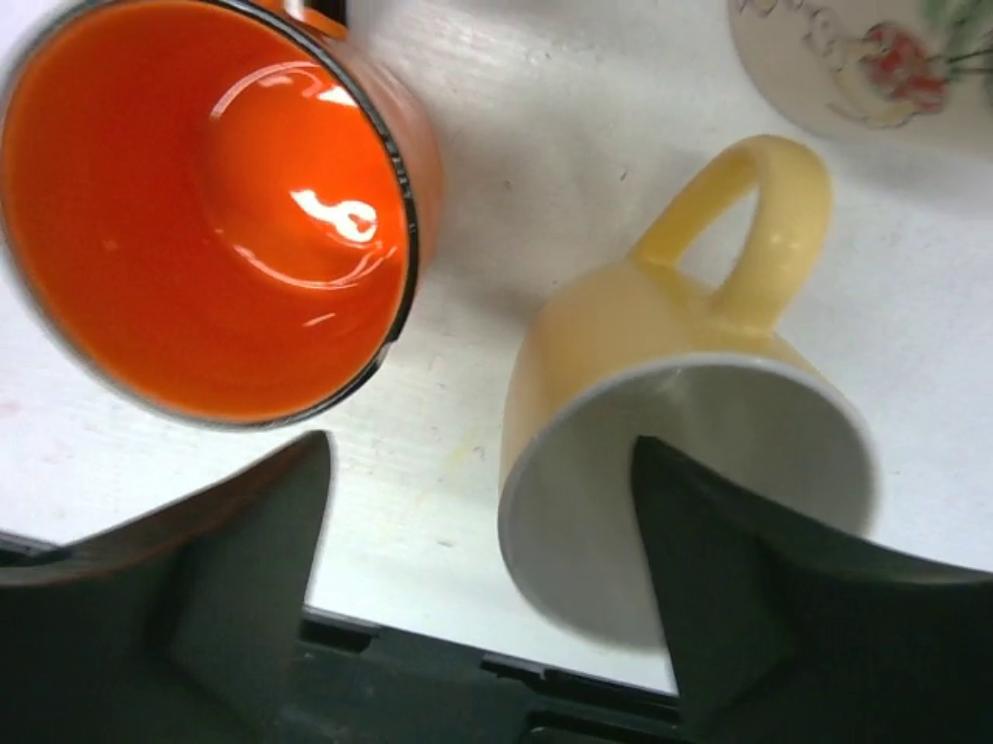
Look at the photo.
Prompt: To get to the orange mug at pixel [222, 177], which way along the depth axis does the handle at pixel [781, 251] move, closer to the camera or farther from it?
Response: Farther

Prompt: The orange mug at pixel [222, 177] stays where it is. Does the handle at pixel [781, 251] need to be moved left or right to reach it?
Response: Left

